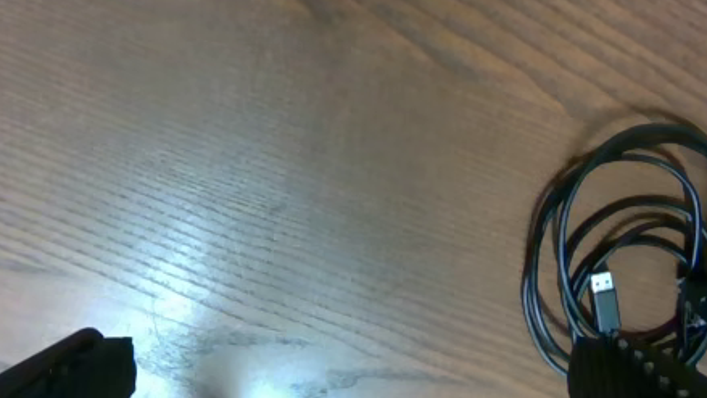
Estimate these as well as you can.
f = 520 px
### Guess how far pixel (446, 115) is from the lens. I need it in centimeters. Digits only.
30.4

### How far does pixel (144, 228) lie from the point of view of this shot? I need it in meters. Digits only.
0.298

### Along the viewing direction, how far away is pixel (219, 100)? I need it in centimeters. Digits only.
28.7

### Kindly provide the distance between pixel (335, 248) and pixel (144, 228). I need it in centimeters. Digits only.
11.0

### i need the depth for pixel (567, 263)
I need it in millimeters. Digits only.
332

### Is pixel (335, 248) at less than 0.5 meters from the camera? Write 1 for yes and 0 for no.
1

